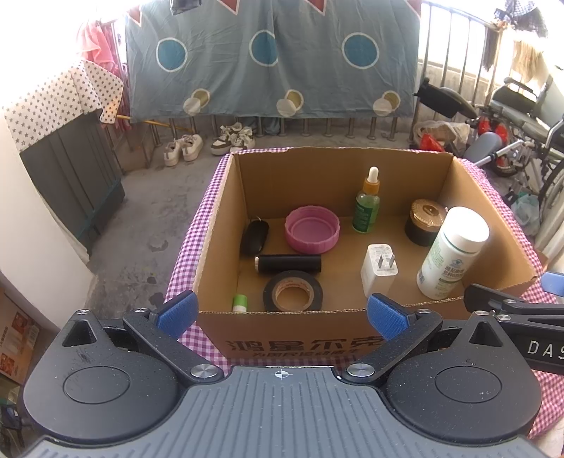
**Does the spot at x=132, y=299 appear closer to the camera than the spot at x=154, y=25 in this picture? (Y/N)**
Y

**How far back from the lens is the spot at x=287, y=133?**
1.547 metres

**For the log: distance between the spot at x=132, y=299 and the spot at x=122, y=237?**
0.338 metres

